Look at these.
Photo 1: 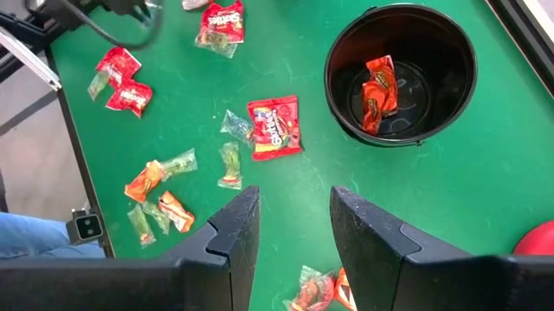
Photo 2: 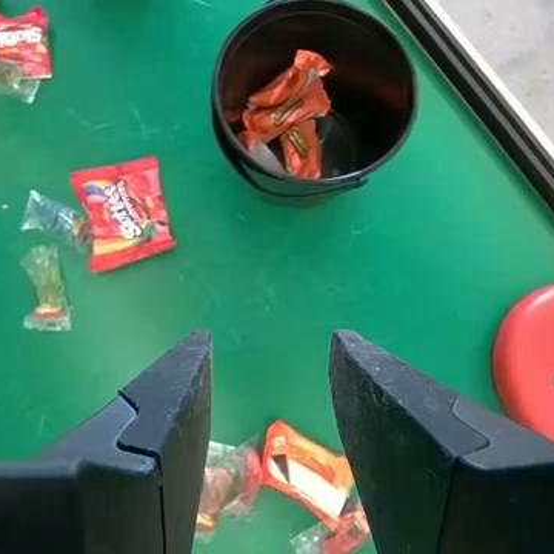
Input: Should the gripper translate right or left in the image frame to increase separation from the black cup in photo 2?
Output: left
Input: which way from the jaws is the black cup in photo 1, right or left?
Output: right
